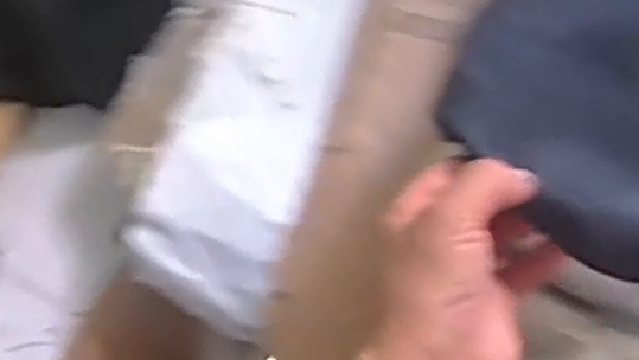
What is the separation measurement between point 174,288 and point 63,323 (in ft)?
0.422

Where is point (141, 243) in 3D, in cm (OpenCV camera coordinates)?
(-13.4, 4.7, 71.1)

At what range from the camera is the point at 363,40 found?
0.749 m

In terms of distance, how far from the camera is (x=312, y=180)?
71.8cm

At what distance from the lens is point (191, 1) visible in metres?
0.795

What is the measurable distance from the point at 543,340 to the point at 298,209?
20.2 cm

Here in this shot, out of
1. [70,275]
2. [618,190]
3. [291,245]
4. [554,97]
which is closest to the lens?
[618,190]

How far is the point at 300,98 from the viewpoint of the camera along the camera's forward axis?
740 millimetres

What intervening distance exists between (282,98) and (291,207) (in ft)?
0.292

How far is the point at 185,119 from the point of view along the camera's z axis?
0.744 metres

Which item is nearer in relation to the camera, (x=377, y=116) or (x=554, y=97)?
(x=554, y=97)

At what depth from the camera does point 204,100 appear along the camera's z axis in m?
0.749

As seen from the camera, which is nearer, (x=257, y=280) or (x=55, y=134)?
(x=257, y=280)

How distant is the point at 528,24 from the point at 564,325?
0.604 ft

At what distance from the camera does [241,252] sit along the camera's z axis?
707 mm

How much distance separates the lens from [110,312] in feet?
2.577

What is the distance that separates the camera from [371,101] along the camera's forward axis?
72.0cm

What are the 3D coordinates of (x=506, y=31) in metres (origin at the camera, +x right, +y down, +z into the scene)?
(0.111, -0.089, 0.567)

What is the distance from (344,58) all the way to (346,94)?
0.031m

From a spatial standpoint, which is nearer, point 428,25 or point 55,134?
point 428,25

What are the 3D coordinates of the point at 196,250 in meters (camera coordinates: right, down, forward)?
(-0.093, 0.052, 0.710)

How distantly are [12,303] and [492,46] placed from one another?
17.87 inches

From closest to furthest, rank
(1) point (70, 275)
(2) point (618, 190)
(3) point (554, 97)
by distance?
(2) point (618, 190) < (3) point (554, 97) < (1) point (70, 275)
